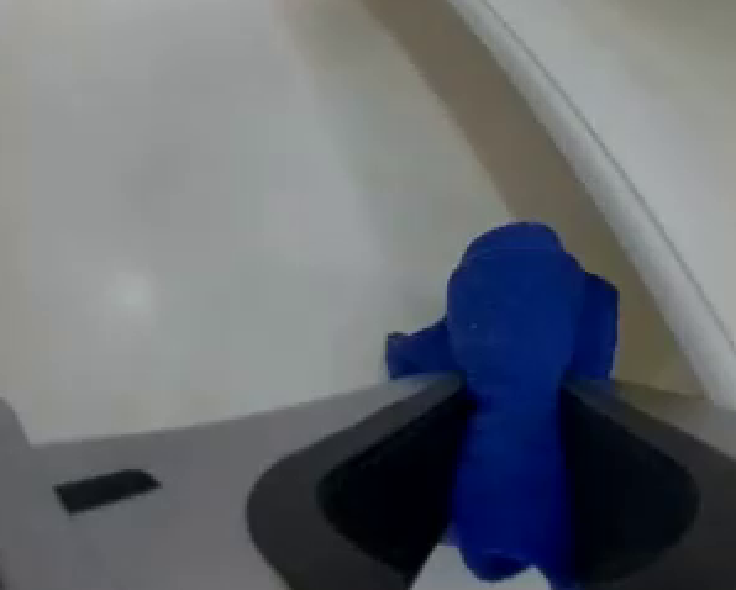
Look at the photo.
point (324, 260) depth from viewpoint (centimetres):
17
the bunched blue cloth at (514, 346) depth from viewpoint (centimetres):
10
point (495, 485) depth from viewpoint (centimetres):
10
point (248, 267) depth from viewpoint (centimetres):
16
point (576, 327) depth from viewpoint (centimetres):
10
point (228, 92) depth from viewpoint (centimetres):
20
